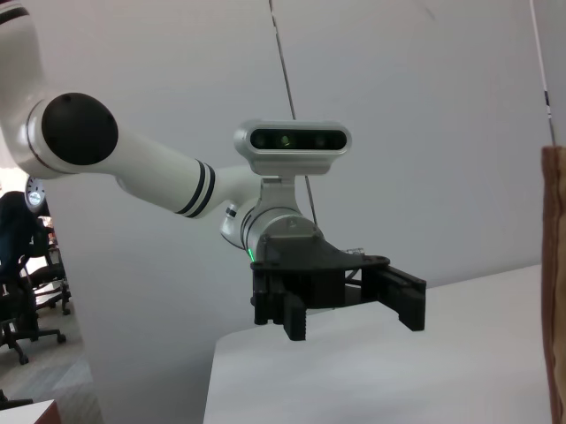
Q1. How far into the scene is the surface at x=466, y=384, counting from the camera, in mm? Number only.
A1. 516

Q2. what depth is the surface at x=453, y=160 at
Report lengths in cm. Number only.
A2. 84.6

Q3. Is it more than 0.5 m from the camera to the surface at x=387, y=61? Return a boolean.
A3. true

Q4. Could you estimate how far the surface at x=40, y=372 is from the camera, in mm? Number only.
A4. 3484

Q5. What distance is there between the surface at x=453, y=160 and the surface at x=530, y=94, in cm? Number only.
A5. 15.7

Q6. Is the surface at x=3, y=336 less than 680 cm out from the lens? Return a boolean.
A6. true

